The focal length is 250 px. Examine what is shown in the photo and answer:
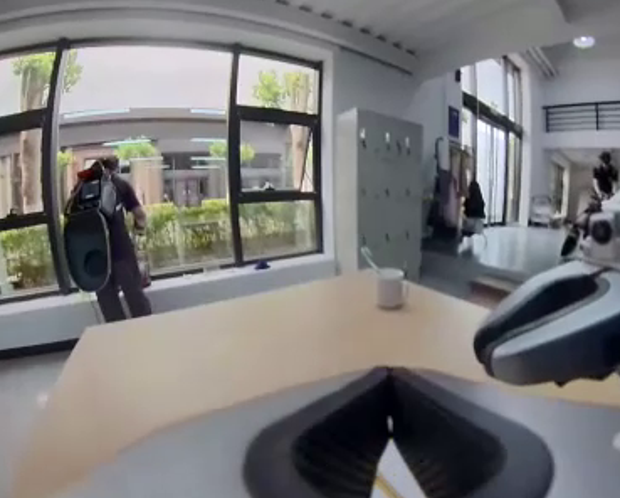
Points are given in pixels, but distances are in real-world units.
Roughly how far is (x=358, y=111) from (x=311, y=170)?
0.86 metres

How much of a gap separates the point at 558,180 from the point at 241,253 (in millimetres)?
5926

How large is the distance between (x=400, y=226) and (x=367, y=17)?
2.13 metres

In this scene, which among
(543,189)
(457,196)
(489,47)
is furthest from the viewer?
(543,189)

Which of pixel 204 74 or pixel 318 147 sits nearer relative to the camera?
pixel 204 74

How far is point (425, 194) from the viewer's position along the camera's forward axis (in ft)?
9.36

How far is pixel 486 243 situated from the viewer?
2.94 m

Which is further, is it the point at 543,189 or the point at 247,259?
the point at 543,189

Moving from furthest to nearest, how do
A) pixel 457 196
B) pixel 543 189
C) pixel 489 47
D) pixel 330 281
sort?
pixel 543 189 > pixel 457 196 > pixel 489 47 > pixel 330 281

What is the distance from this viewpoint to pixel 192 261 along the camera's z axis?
2.37 metres

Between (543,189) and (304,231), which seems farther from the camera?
(543,189)

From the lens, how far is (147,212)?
2.16 m

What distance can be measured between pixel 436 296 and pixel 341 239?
1787 mm

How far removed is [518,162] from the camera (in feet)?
11.87

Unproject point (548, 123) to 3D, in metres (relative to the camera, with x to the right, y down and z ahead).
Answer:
(4.484, -2.521, 3.184)

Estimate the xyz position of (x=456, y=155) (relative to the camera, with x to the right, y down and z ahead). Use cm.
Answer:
(176.7, -118.4, 265.8)

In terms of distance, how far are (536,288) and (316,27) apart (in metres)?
2.78

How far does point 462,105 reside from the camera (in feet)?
10.27

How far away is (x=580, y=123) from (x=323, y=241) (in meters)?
5.17

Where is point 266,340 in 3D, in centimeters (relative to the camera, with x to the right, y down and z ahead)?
(-10.2, 20.3, 56.0)

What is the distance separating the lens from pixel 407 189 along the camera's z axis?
2343 millimetres

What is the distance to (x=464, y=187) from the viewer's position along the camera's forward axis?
2.77m

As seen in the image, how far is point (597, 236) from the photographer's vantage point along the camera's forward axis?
106mm
